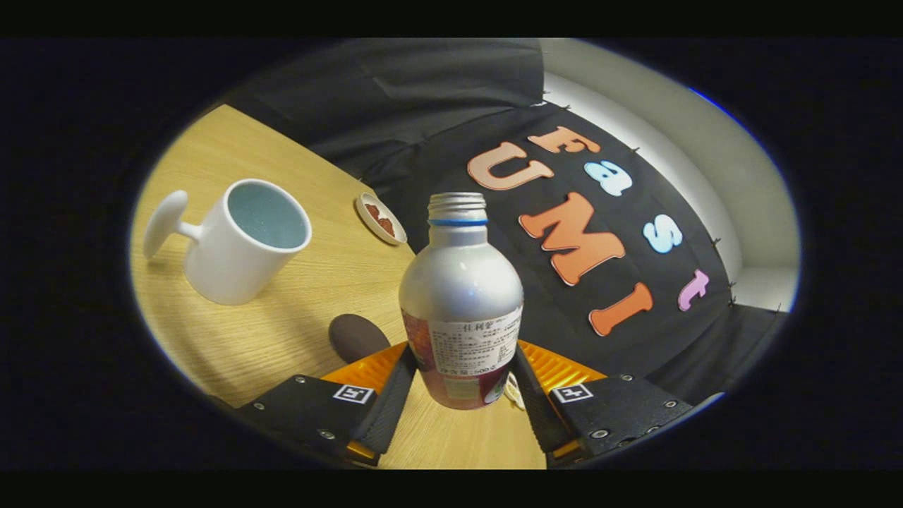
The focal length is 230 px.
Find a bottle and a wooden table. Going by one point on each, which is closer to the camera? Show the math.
Bottle: pixel (461, 303), depth: about 9.6 cm
Wooden table: pixel (282, 332), depth: about 15.8 cm
Depths: 9.6 < 15.8
Answer: bottle
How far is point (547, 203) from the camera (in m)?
0.84
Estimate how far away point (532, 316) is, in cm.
80.8
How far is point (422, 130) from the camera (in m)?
0.84
